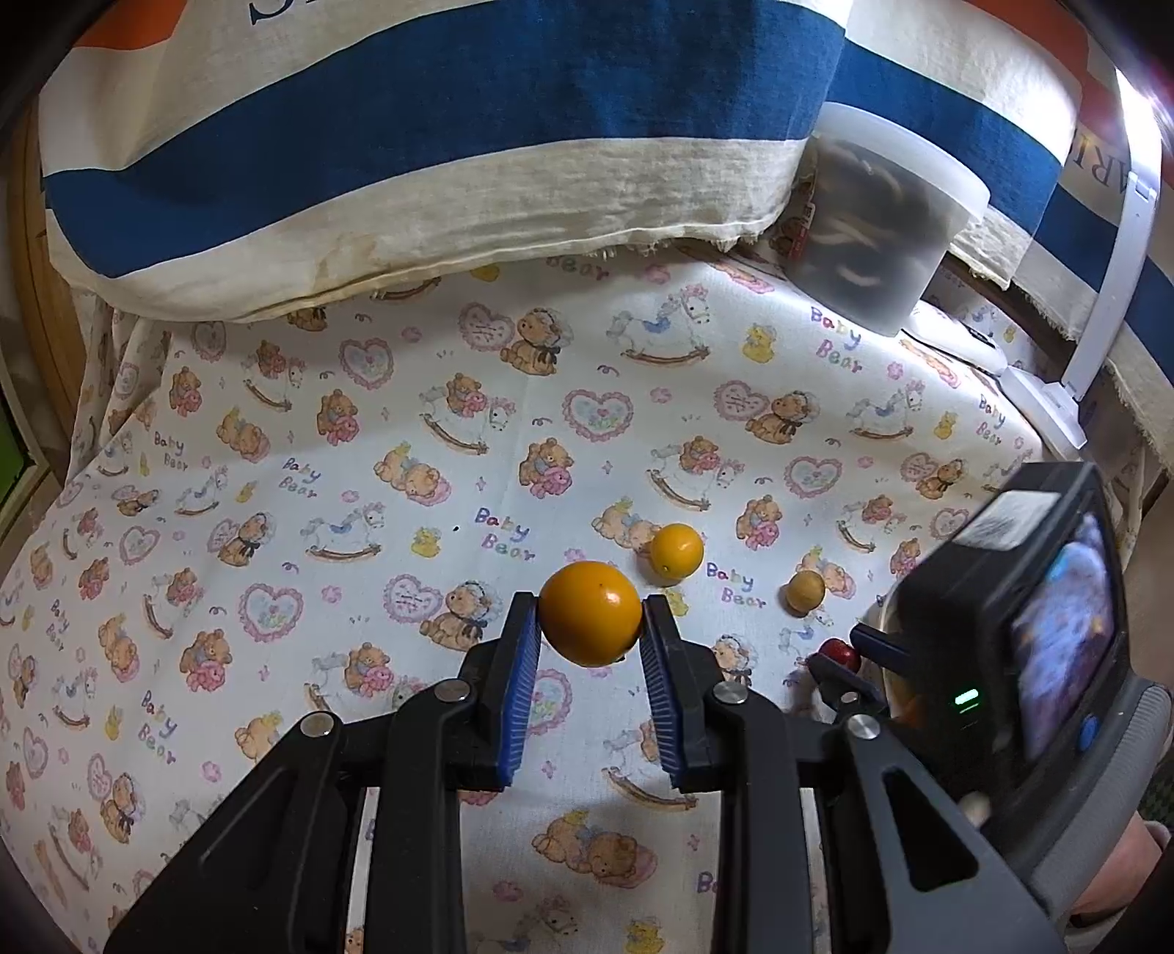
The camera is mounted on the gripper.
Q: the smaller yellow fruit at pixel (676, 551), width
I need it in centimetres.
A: My estimate is 3.1 centimetres.
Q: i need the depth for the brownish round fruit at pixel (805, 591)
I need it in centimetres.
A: About 22.8 centimetres.
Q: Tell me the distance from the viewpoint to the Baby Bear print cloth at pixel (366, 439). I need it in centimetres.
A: The camera is 24.7 centimetres from the Baby Bear print cloth at pixel (366, 439).
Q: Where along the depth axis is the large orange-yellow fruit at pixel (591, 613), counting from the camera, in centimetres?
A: The depth is 10.8 centimetres.
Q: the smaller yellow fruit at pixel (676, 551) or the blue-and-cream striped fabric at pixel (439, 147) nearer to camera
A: That's the blue-and-cream striped fabric.
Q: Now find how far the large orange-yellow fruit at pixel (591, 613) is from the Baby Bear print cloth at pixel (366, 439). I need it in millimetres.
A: Straight line: 201 millimetres.
